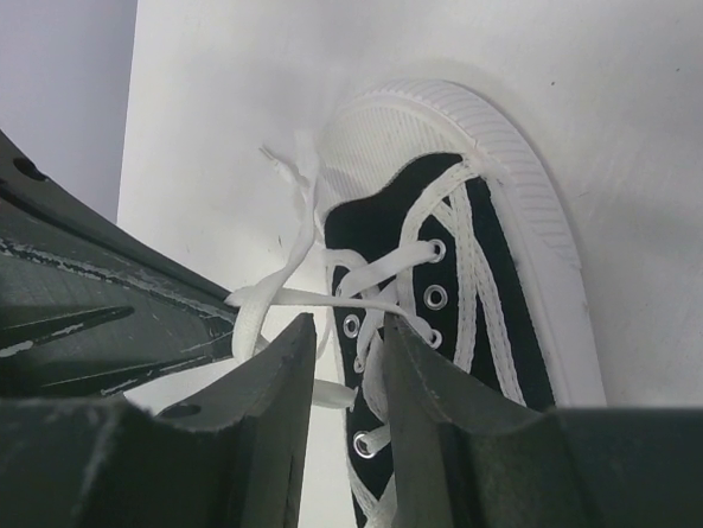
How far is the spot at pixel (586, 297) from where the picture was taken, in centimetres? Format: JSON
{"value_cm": 16.1}
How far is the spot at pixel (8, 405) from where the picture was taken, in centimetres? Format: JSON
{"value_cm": 3.4}
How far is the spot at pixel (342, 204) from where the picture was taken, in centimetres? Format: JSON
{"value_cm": 19.6}
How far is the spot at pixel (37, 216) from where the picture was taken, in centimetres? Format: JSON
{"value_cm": 12.4}
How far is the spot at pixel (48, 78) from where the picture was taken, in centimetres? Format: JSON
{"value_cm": 48.5}
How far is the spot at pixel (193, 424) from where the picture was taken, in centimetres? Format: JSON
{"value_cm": 6.5}
